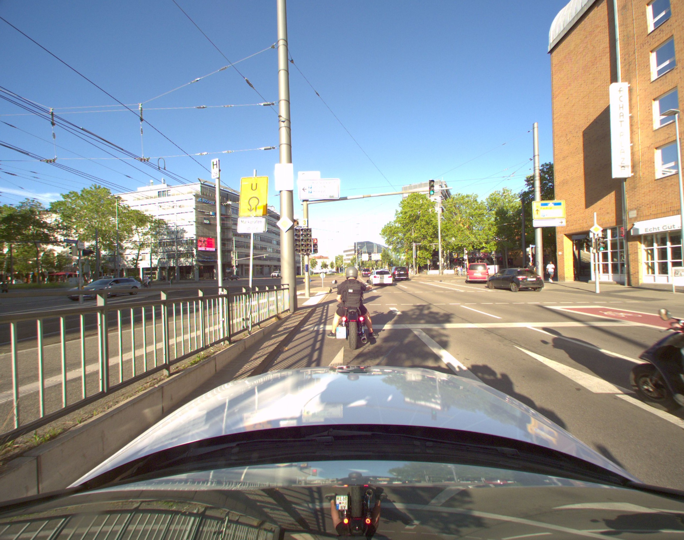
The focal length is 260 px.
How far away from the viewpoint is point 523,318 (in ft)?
24.9

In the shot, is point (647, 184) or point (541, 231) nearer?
point (647, 184)

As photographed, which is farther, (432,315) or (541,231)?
(541,231)

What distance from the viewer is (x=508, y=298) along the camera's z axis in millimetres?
12723

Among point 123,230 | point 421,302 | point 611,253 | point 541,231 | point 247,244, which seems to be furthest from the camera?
point 247,244

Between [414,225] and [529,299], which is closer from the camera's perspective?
[529,299]

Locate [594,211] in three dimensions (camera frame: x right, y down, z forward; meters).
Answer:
(17.66, -4.00, 18.26)

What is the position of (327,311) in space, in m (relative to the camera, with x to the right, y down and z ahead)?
(-0.70, 1.57, 9.53)

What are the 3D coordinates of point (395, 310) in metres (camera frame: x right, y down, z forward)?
(1.81, 1.52, 9.40)

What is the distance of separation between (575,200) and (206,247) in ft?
231

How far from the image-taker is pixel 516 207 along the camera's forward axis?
195 ft

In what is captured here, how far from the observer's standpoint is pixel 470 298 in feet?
42.5

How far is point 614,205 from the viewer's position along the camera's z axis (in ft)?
55.3

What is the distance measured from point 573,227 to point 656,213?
18.1ft

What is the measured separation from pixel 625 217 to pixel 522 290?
7644 mm

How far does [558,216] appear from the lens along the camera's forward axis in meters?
17.9

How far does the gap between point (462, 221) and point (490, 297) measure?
61.5 meters

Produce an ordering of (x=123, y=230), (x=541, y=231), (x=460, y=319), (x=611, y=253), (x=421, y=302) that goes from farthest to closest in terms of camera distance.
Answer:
(x=123, y=230) → (x=541, y=231) → (x=611, y=253) → (x=421, y=302) → (x=460, y=319)

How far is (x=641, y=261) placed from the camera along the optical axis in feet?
50.6

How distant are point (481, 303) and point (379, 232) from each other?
202ft

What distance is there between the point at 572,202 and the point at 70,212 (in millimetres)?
74419

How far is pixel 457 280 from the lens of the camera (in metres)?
28.4

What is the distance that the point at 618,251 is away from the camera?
67.6 ft
